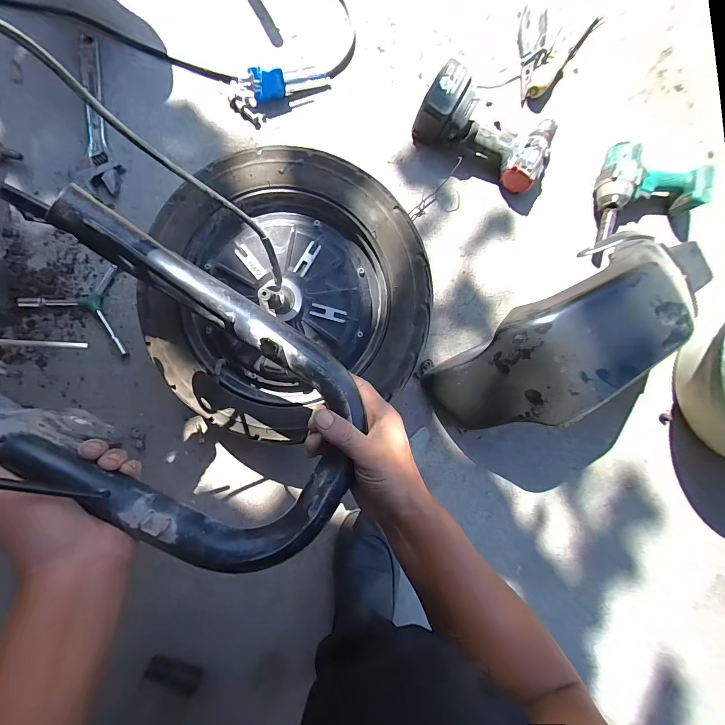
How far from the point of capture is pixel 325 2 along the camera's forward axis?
0.625 m

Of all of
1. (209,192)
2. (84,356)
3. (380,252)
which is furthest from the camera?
(84,356)

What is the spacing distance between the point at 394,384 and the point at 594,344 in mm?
233

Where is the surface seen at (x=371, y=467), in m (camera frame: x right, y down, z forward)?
(0.008, 0.088, 0.281)

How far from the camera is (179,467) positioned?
0.525 metres

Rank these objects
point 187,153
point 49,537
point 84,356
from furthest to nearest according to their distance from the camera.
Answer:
point 187,153
point 84,356
point 49,537

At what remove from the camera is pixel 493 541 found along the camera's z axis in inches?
22.56

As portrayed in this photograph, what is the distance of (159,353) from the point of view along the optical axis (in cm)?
42.6

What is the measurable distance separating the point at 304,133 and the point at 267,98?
0.077 meters

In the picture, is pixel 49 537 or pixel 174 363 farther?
pixel 174 363

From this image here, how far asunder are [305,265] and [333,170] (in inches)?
4.65

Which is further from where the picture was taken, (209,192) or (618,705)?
(618,705)

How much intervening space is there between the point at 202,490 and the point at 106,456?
10.48 inches

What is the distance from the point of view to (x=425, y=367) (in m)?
0.574

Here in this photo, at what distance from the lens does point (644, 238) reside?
1.550 feet

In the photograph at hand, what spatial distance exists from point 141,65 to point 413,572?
85.6 cm

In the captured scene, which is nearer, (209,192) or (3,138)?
(209,192)

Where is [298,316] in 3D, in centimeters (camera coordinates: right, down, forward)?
(-8.0, -5.8, 41.8)

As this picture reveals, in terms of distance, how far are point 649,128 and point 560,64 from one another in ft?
0.713

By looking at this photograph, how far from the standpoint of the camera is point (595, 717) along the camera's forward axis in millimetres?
280

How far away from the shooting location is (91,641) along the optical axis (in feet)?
0.791

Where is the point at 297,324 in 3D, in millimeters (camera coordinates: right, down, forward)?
(-81, -47, 420)

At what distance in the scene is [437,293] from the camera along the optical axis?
1.971ft
